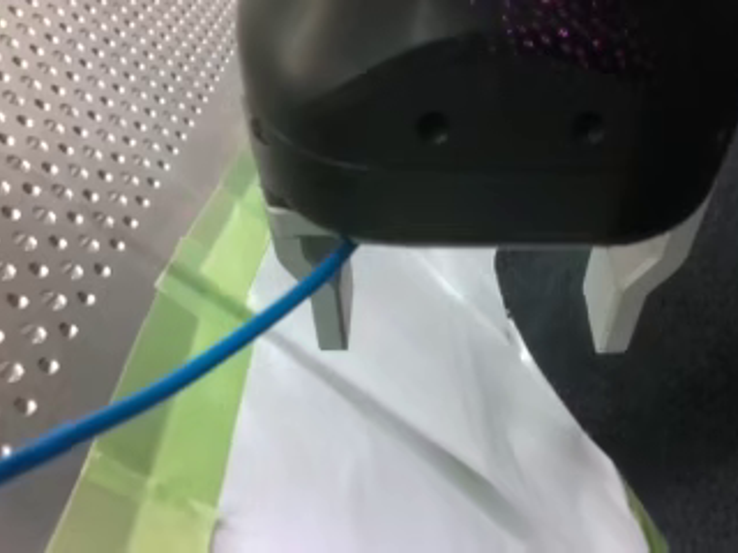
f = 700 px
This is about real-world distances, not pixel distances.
[INFO] est. distance the point at x=374, y=466 to the point at x=151, y=47: 30 cm
[INFO] camera distance difference the point at x=151, y=47 vs the point at x=374, y=466: 11 cm
[INFO] camera-nearest of the point at x=404, y=305 and the point at x=26, y=93: The point at x=26, y=93
[INFO] the point at x=693, y=379 depth (from camera): 58 cm
